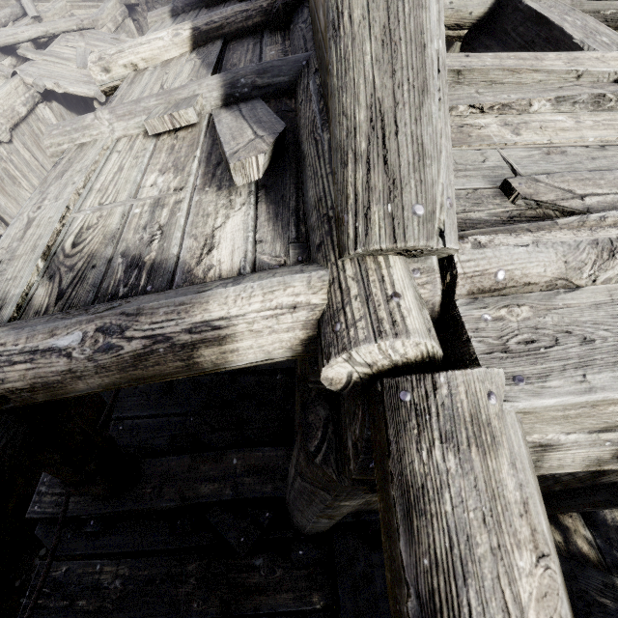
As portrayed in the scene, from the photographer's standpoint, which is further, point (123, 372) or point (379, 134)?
point (123, 372)

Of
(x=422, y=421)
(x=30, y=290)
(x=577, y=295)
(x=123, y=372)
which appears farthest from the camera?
(x=30, y=290)

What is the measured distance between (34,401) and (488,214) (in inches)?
95.7

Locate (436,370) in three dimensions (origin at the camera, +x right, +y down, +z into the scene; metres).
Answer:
(0.48, 0.23, 1.17)

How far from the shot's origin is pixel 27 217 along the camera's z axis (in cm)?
210

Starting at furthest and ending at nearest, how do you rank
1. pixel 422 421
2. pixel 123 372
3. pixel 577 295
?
1. pixel 123 372
2. pixel 577 295
3. pixel 422 421

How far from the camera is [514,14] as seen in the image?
3.53 meters

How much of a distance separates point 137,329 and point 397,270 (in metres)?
1.05

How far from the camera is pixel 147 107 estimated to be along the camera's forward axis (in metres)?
2.57

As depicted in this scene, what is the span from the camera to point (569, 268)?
114cm

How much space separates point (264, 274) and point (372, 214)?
20.2 inches

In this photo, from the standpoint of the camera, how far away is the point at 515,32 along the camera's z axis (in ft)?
11.6

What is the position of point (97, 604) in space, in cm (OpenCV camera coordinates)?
(-206, 288, 301)

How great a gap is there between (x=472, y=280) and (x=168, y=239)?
155cm

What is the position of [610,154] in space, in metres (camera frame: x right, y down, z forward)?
(1.92, -0.99, 1.97)

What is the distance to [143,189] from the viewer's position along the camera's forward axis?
6.88ft

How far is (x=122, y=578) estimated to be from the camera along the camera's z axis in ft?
10.2

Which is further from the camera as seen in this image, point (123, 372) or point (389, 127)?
point (123, 372)

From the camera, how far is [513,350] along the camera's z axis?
966 millimetres

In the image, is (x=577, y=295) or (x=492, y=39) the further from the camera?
(x=492, y=39)

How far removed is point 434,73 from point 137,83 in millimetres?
3792

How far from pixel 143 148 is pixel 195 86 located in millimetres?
677

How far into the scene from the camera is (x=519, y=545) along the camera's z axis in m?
0.71
